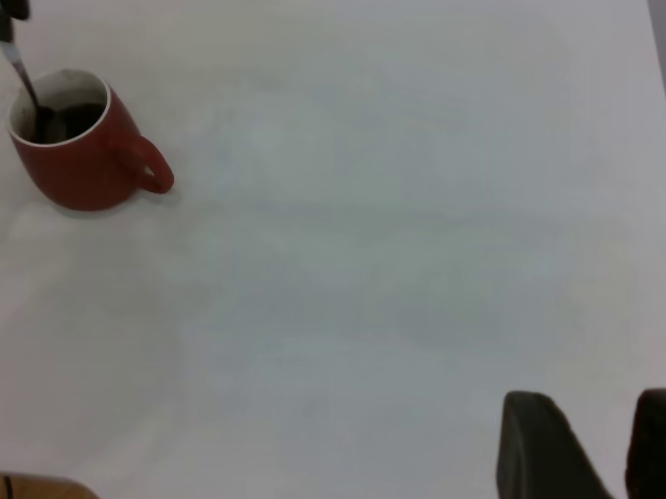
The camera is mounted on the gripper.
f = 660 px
1. Compare the depth of the spot at (591, 360) and the spot at (336, 187). Which is farther?
The spot at (336, 187)
2. Looking from the camera, how much further away is the spot at (329, 107) than the spot at (263, 261) in m?
0.085m
3. how far away is the spot at (594, 154) from the camera in this shot
(in m)
0.601m
4. please estimate depth for the spot at (469, 277)
(in m)
0.539m
5. Tell me how far it is between the spot at (591, 360) and the spot at (469, 277). (in m)
0.110m
